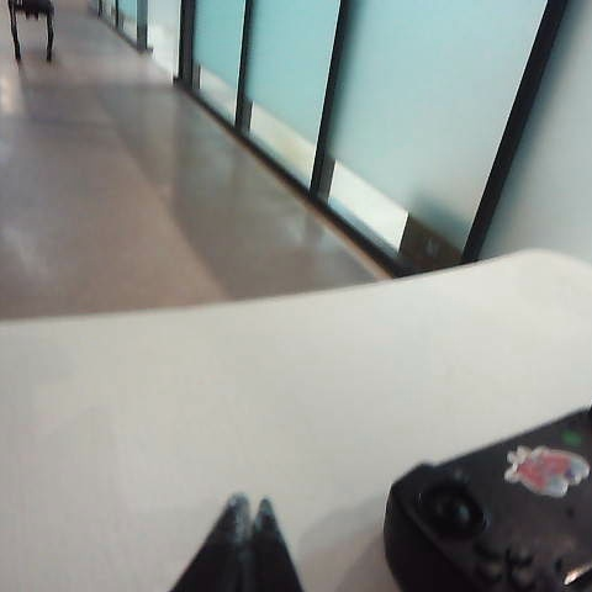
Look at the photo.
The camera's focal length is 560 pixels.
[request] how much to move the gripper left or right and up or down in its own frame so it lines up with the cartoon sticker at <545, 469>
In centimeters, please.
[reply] 13.6 centimeters to the right and 14.7 centimeters down
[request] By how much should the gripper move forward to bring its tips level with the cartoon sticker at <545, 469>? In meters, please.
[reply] 0.155 meters
